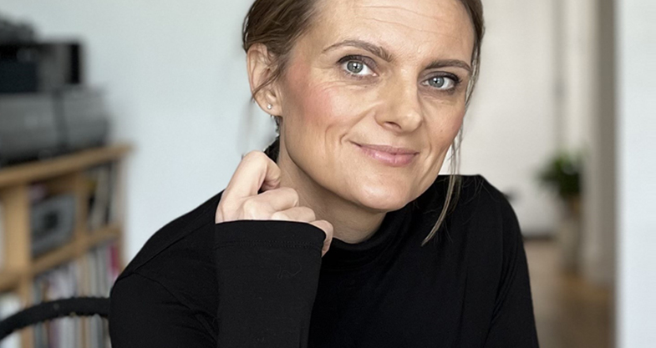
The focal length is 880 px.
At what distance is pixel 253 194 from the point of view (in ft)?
2.57

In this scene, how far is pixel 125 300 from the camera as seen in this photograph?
2.65ft

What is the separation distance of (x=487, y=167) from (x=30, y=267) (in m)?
5.06

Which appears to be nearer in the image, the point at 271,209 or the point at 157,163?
the point at 271,209

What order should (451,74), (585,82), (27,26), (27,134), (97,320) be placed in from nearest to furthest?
(451,74), (97,320), (27,134), (27,26), (585,82)

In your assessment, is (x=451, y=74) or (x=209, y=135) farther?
(x=209, y=135)

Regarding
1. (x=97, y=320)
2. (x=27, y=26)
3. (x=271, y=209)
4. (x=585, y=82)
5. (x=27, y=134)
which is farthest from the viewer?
(x=585, y=82)

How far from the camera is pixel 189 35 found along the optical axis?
254 centimetres

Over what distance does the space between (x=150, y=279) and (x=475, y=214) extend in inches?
15.9

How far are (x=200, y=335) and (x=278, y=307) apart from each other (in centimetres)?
15

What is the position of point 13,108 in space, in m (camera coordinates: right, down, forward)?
(-0.67, -0.14, 1.94)

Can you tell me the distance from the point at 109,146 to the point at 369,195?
178 cm

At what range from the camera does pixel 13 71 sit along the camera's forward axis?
203 centimetres

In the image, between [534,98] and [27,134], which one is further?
[534,98]

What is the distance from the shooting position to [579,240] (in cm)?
560

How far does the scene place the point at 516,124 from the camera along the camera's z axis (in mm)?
6672

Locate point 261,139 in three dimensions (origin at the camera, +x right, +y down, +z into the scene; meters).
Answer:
(-0.20, -0.10, 2.63)

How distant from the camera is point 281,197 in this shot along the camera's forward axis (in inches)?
30.0

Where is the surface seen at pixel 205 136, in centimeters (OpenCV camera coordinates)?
(-35, -11, 257)

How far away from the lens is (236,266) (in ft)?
2.29

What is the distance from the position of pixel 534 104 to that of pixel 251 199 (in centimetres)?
613

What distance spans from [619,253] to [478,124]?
4130 millimetres

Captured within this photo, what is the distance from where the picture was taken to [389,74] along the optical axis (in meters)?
0.85
